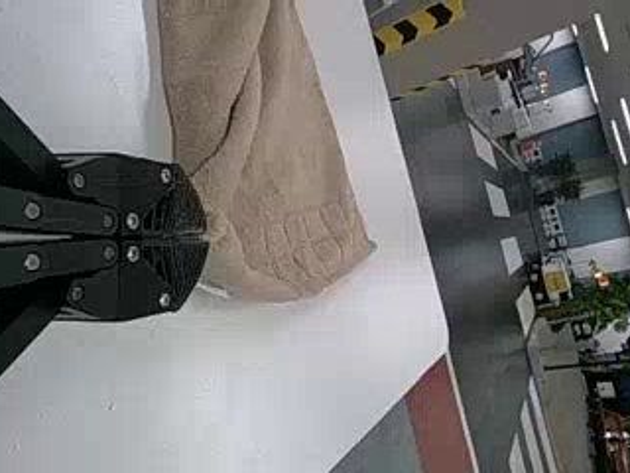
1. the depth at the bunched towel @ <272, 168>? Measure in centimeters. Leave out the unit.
37.9
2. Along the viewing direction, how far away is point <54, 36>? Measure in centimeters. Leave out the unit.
26.9
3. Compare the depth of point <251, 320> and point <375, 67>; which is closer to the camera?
point <251, 320>
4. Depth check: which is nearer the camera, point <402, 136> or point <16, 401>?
point <16, 401>
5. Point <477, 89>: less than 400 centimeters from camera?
no
